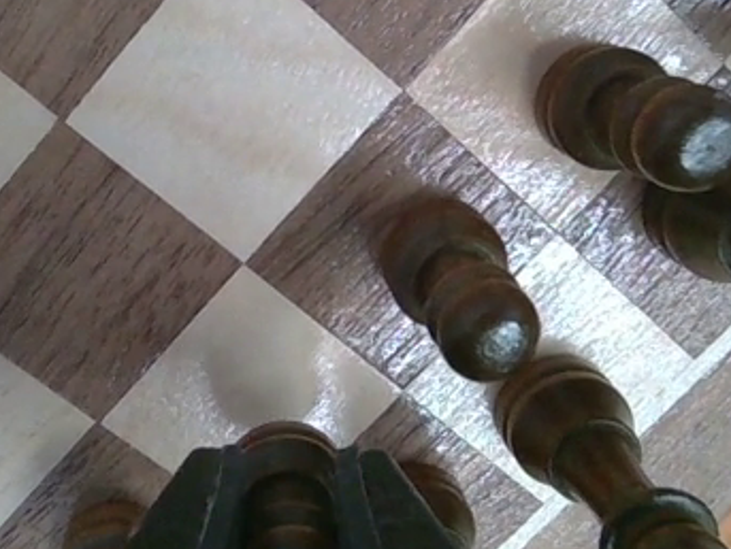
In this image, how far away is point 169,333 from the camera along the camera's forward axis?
0.366 ft

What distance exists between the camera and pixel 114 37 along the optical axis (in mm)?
97

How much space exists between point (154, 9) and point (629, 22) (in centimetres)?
6.0

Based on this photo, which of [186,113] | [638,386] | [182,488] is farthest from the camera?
[638,386]

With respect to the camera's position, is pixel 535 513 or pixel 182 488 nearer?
pixel 182 488

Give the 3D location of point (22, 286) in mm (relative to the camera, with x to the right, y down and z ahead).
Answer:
(-45, 2, 106)

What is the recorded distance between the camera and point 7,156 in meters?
0.100

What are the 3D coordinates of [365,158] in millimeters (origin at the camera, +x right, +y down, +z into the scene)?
(0, -15, 108)

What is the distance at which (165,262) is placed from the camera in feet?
0.354

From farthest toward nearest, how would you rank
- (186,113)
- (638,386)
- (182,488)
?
(638,386) → (186,113) → (182,488)

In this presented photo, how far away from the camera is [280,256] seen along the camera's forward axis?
0.110 meters

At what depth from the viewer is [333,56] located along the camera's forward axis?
0.336 ft

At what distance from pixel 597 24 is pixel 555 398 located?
4.9cm

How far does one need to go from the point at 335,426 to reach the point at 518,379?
0.087 ft

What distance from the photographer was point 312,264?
0.112 m

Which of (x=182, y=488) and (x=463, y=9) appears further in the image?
(x=463, y=9)

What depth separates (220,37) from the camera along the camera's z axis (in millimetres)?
99

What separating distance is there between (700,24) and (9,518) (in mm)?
116

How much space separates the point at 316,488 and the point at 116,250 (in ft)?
0.129

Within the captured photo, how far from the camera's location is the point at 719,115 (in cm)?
8.5

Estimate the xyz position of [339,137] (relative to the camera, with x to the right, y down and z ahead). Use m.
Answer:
(-0.003, -0.018, 0.106)

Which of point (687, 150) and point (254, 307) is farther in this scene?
point (254, 307)
